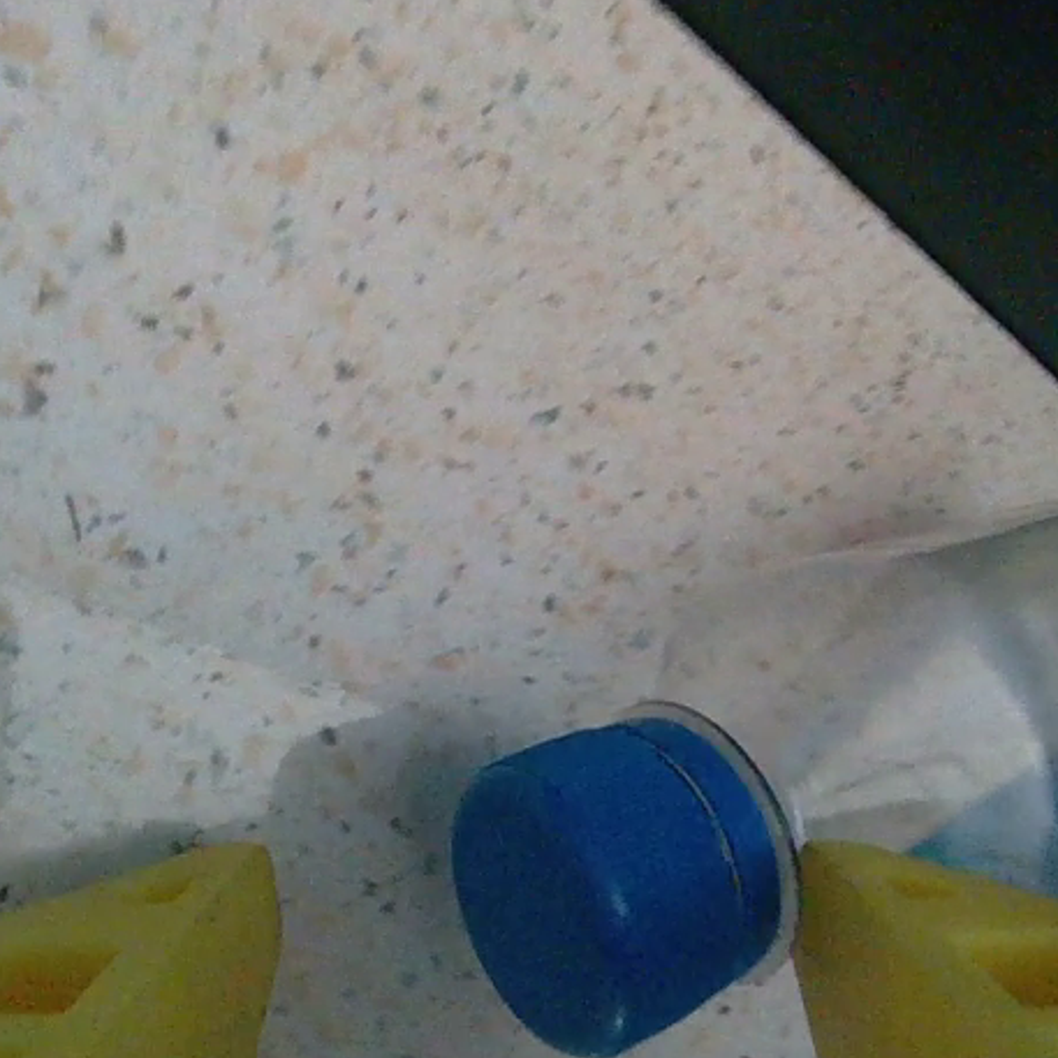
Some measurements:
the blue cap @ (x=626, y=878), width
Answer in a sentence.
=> A grasp on the blue cap @ (x=626, y=878) requires a jaw opening of about 3.6cm.
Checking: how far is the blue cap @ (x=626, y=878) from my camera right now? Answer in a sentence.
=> In this image, the depth of the blue cap @ (x=626, y=878) is roughly 8.3cm.
